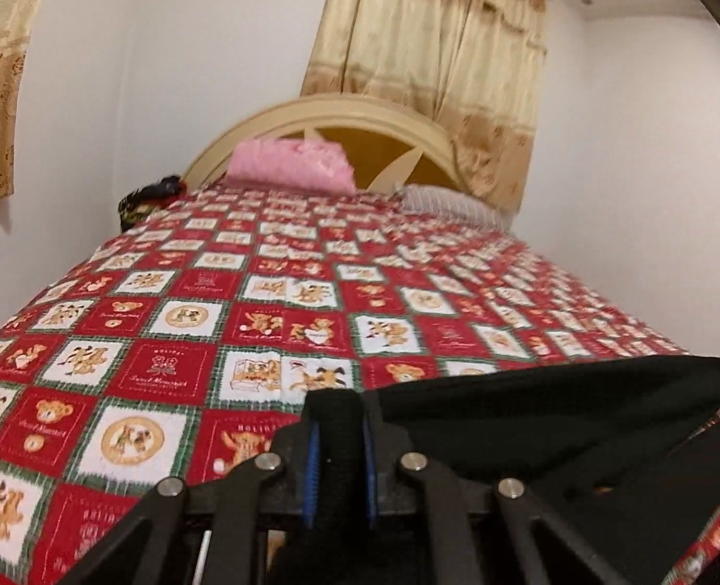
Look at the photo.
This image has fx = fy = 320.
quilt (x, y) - x=152, y=375
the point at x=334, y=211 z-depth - 106 cm.
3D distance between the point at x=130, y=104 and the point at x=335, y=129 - 122 cm.
